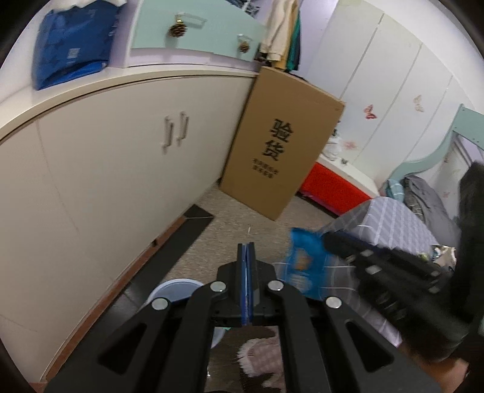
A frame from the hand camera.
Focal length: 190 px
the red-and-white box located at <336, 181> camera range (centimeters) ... 126.1
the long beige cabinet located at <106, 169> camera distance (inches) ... 13.9
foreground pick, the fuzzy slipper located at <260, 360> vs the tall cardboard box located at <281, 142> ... fuzzy slipper
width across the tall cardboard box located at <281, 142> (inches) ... 18.1
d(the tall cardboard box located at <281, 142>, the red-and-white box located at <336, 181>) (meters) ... 0.620
